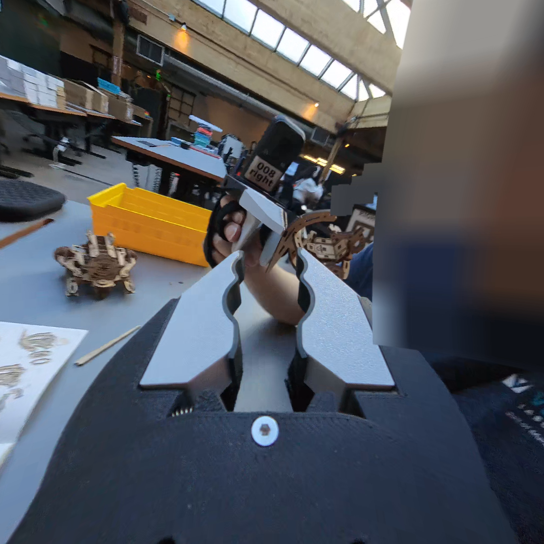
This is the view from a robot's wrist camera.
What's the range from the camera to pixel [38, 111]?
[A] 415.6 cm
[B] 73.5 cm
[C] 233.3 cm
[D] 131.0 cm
C
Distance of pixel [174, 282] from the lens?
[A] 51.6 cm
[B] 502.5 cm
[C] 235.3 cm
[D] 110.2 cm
A
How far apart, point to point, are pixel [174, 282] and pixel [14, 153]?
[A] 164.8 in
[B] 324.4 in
A
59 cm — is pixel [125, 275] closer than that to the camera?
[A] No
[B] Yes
B
